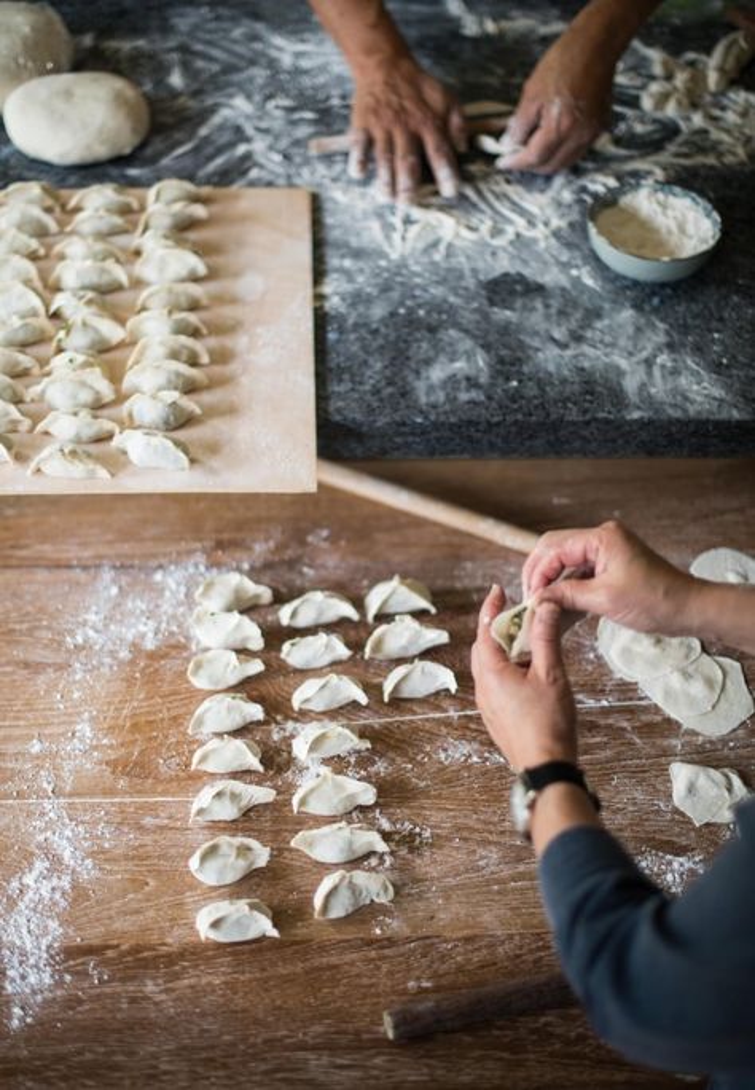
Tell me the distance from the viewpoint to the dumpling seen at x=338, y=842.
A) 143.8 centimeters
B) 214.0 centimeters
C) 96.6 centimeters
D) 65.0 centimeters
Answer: A
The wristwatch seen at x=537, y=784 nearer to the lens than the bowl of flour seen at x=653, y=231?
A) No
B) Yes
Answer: B
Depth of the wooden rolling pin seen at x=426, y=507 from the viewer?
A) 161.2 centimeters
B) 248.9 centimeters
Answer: A
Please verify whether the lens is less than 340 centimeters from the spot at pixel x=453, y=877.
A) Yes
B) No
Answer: A
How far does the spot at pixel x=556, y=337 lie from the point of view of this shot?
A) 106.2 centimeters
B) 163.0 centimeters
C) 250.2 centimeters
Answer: B
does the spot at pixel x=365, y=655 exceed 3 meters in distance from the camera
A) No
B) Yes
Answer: A
